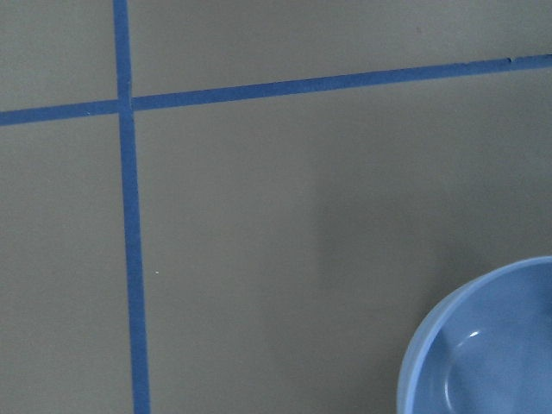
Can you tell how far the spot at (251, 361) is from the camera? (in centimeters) 24.2 centimeters
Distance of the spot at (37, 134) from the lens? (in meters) 0.262 meters
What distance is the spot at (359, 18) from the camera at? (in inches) 10.9 inches
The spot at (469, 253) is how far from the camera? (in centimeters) 25.4 centimeters
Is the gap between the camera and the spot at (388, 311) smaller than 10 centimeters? no
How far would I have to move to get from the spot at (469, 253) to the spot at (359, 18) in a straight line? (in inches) 6.9 inches
